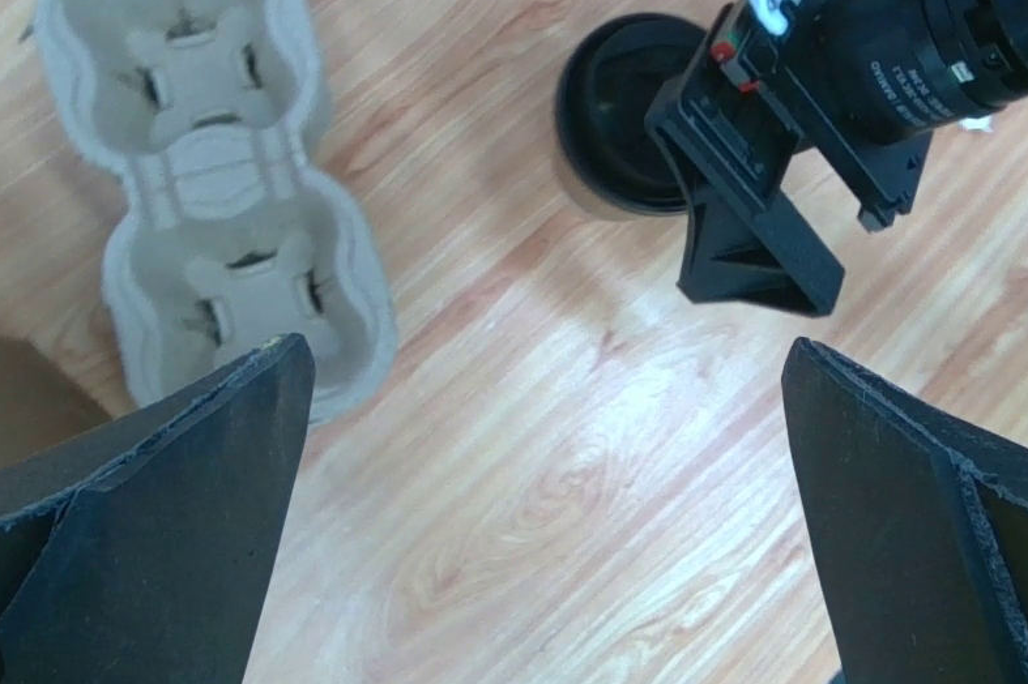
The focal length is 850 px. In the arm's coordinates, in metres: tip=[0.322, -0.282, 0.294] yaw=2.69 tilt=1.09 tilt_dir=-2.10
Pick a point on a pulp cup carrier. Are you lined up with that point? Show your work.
Pulp cup carrier: pixel (210, 169)
Spot straight below the gripper: (464, 407)
Error right in the picture ≈ -0.109 m
Error up in the picture ≈ 0.089 m
Picture right, in the arm's axes = (cos(yaw), sin(yaw)) = (cos(2.69), sin(2.69)) = (-0.900, 0.436)
Picture up, in the arm's axes = (-sin(yaw), cos(yaw)) = (-0.436, -0.900)
Move = error right · picture right + error up · picture up = -0.109 · (-0.900, 0.436) + 0.089 · (-0.436, -0.900) = (0.059, -0.128) m
New position = tip + move = (0.322, -0.282) + (0.059, -0.128) = (0.381, -0.410) m
Distance to move = √(0.059² + (-0.128)²) = 0.141 m
Lined up (within 0.02 m)? 0.141 ≥ 0.02, so no
